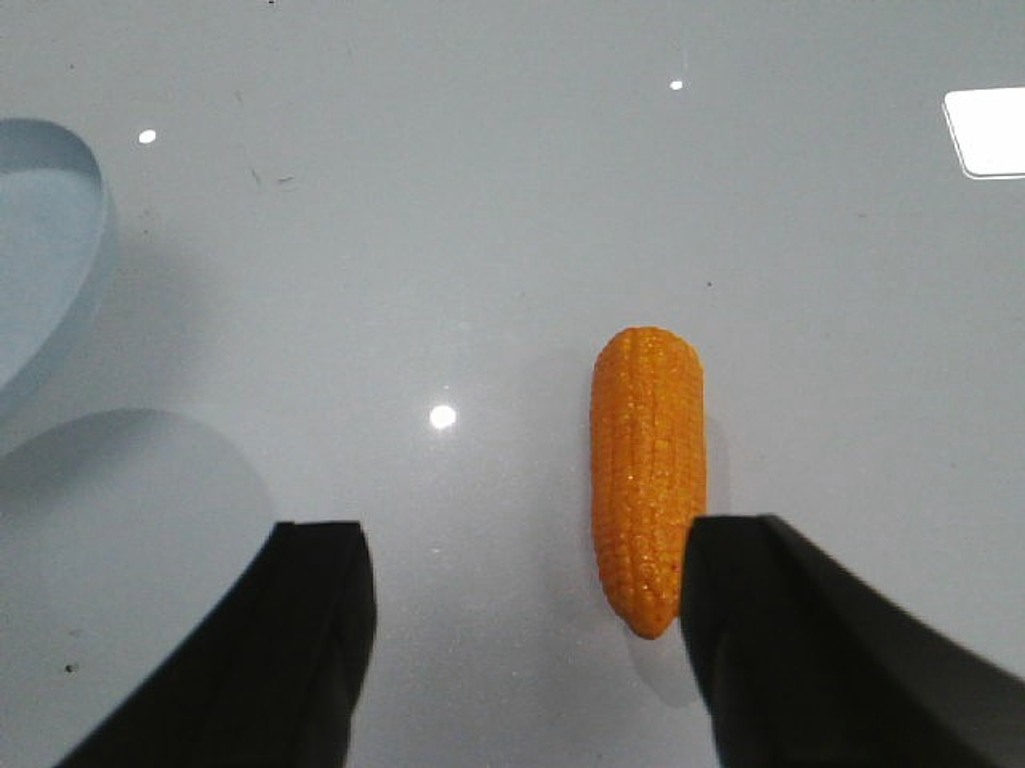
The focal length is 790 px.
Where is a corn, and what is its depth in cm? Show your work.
Pixel: (646, 388)
Edges: (648, 328), (648, 637)
Size in the image = 637 − 328 = 309 px
True size ≈ 13.0 cm
Depth = focal length × true size ÷ size in the image = 790 × 13.0 ÷ 309 = 33.2 cm
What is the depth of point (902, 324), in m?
0.385
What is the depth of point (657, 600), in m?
0.296
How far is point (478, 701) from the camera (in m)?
0.316
